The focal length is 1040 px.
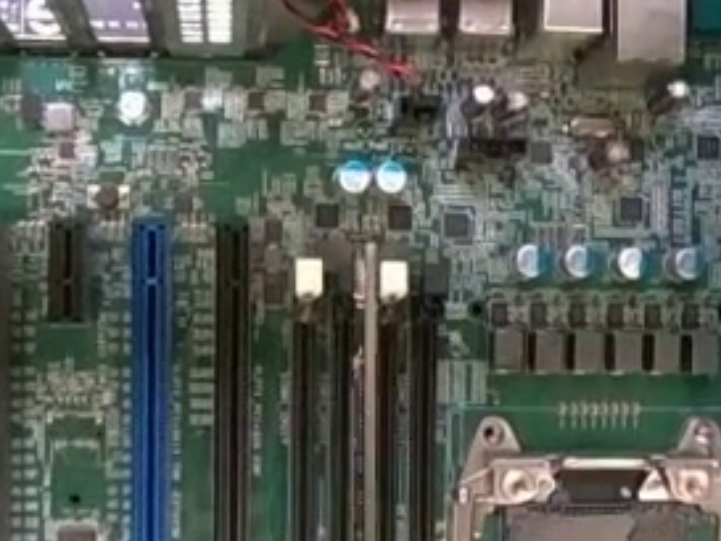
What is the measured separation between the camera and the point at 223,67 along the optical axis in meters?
0.267

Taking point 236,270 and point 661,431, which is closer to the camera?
point 236,270

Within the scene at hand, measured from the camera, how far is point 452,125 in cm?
27.4

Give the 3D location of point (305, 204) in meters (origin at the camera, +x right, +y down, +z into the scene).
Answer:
(-0.015, -0.016, 0.268)

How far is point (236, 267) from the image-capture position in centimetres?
25.4

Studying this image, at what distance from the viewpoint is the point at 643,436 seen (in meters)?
0.275

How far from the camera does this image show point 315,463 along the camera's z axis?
262mm

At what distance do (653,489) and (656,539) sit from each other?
1.3 centimetres

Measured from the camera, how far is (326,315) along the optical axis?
0.857 ft

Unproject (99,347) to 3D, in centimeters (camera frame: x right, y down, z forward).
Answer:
(-6.6, 1.9, 25.9)

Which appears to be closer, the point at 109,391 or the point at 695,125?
the point at 109,391

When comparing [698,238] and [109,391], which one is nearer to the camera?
[109,391]

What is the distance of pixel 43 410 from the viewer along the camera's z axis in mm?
256

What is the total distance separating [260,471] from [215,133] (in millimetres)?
87

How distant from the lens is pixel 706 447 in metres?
0.277
